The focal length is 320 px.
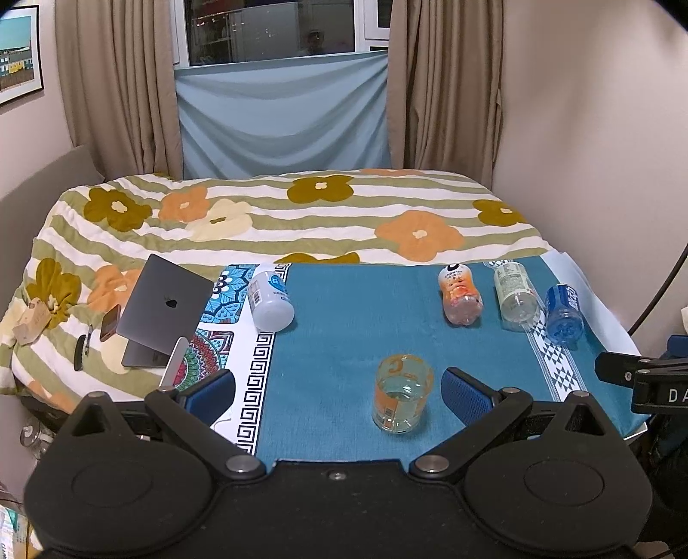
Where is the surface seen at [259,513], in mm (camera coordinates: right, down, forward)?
(-14, 38, 47)

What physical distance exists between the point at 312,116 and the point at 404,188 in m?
0.69

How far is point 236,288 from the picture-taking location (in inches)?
21.75

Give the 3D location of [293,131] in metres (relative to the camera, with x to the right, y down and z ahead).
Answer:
(-0.238, -0.882, 1.527)

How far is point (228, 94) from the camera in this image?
1.34 m

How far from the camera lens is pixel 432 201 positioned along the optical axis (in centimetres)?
117.3

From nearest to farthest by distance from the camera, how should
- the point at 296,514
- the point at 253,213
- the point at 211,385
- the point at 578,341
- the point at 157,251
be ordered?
the point at 296,514 → the point at 211,385 → the point at 578,341 → the point at 157,251 → the point at 253,213

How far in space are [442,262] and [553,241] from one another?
61.4cm

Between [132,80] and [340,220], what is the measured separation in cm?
127.3

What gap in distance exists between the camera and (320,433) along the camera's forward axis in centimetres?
35.3

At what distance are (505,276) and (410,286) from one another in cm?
16.7

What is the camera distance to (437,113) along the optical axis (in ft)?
4.50

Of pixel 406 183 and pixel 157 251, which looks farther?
pixel 406 183

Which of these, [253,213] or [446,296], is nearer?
[446,296]

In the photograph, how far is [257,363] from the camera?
1.409 ft

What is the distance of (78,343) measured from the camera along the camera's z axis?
26.81 inches

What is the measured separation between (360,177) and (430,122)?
1.728 feet

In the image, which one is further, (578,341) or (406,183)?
(406,183)

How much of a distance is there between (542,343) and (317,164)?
1.53m

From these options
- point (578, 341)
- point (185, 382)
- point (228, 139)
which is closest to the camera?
point (185, 382)

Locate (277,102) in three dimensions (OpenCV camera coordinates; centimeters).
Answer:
(-30.9, -100.4, 141.4)

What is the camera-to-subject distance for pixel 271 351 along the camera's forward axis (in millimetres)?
448

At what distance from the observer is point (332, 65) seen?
1.30 meters
